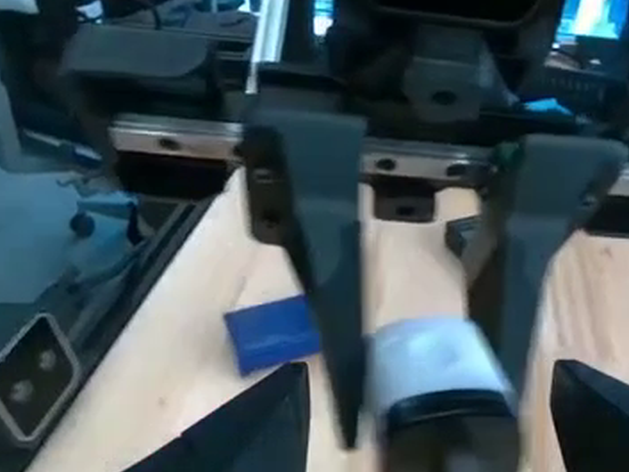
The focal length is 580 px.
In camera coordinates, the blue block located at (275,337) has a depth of 29 centimetres.
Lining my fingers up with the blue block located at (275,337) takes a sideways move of 7 centimetres left.
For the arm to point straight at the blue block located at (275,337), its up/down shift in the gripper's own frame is 7 centimetres down.
